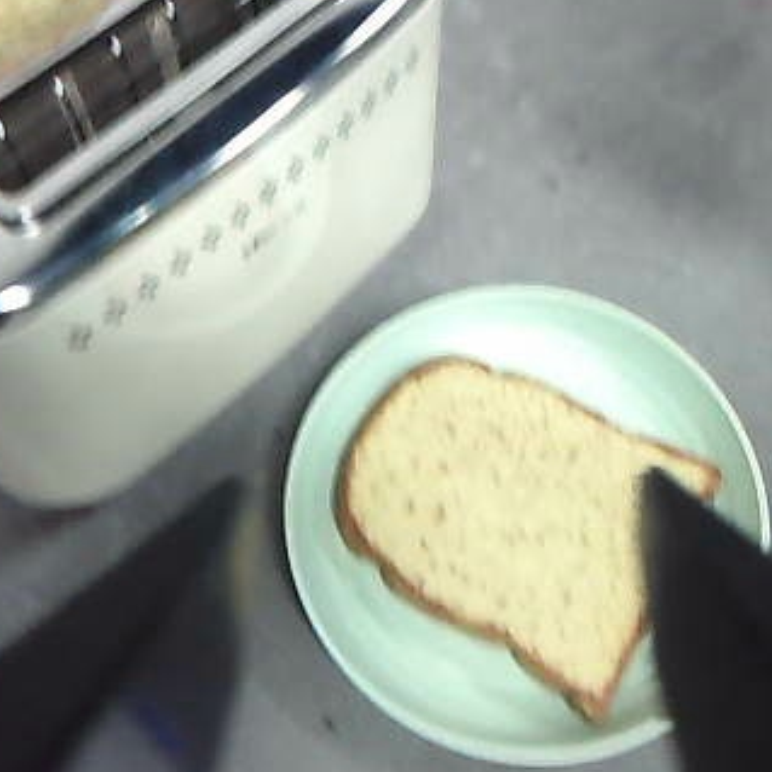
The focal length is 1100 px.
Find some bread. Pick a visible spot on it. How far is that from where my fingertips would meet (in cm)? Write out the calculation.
Where the fingertips would meet: at (455, 502), depth ≈ 12.3 cm
Bread: at (485, 490), depth ≈ 46.6 cm
Ahead = object depth - fingertip depth = 46.6 - 12.3 = 34.3 cm
Right of the fingertips ≈ 1.5 cm
Down from the fingertips ≈ 7.7 cm
Total distance = √(ahead² + right² + down²) = √(34.3² + 1.5² + 7.7²) = 35.2 cm
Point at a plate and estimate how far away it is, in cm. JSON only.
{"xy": [446, 683], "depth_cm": 43.8}
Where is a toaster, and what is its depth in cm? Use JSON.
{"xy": [71, 250], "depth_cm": 33.3}
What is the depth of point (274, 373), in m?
0.517
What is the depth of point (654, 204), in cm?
57.2
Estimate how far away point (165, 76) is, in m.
0.423
